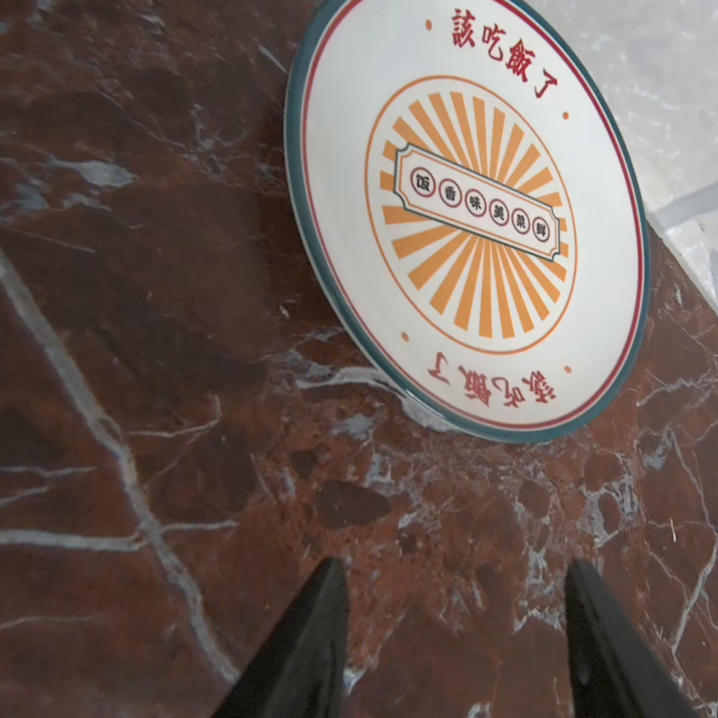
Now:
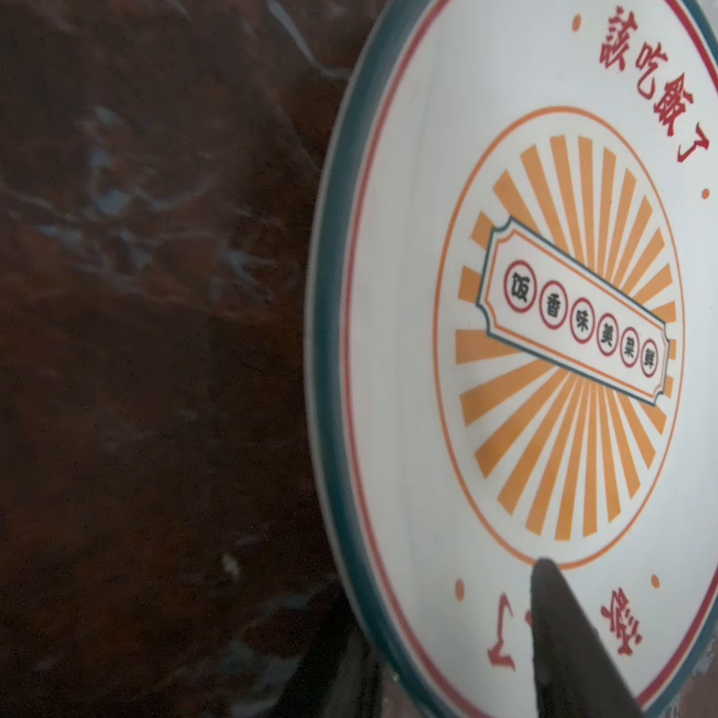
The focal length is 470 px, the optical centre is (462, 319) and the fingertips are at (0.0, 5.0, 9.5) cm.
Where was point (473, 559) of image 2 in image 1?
[413, 326]
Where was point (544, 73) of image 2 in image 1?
[413, 58]
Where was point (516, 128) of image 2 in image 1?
[402, 92]
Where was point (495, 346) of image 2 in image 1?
[411, 216]
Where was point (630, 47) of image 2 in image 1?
[474, 31]
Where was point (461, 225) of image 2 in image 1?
[375, 149]
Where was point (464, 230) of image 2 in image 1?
[377, 151]
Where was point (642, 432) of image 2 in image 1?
[544, 278]
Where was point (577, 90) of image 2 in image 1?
[442, 64]
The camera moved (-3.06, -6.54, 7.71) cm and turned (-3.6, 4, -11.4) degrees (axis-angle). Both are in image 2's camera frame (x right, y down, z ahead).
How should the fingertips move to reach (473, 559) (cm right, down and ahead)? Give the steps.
Match in image 1: (413, 326)
Lens distortion: small
Without the rotation = (413, 326) rotated by (3.6, -4, 11.4) degrees = (382, 283)
Disparity in y = 283 - 559 = -276 px
Pixels from centre = 283 - 319 = -36 px
Depth = (focal length * move down - pixels from centre * move ahead) / disparity = (470 * (-6.54) - (-36) * 7.71) / (-276) = (-3073.8 - (-277.56)) / (-276) = -2796.24 / (-276) = 10.1 cm
Right of the camera: about 0.2 cm
Down from the camera: about 4.8 cm
From the fingertips = (right, down, depth) - fingertips = (0.2, 4.8, 10.1) - (0.0, 5.0, 9.5) = (0.2, -0.2, 0.6) cm
Between the fingers? maybe
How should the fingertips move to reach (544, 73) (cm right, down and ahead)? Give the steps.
Match in image 1: (413, 58)
Lens distortion: small
Without the rotation = (413, 58) rotated by (3.6, -4, 11.4) degrees = (435, 8)
Disparity in x = 435 - 544 = -109 px
Pixels from centre = 435 - 462 = -27 px
Depth = (focal length * move right - pixels from centre * move ahead) / disparity = (470 * (-3.06) - (-27) * 7.71) / (-109) = (-1438.2 - (-208.17)) / (-109) = -1230.03 / (-109) = 11.3 cm
Right of the camera: about 2.0 cm
Down from the camera: about -5.5 cm
From the fingertips = (right, down, depth) - fingertips = (2.0, -5.5, 11.3) - (0.0, 5.0, 9.5) = (2.0, -10.5, 1.8) cm
Between the fingers? no
